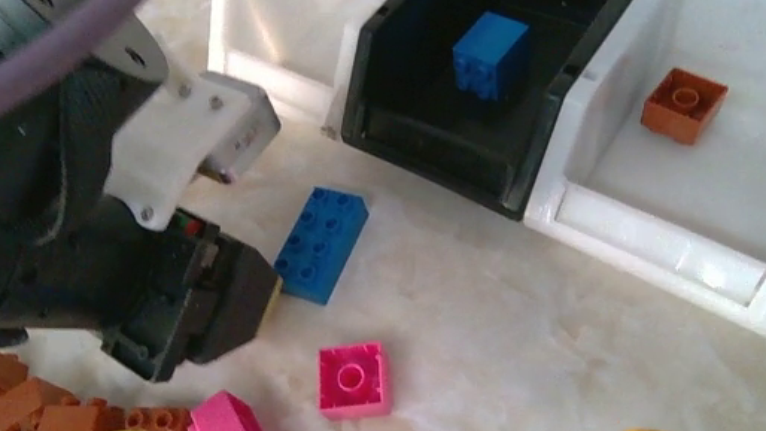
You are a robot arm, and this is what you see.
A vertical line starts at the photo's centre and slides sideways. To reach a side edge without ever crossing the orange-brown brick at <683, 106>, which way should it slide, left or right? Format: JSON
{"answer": "left"}
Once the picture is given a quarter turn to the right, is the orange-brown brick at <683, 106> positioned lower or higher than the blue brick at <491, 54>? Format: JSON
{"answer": "lower"}
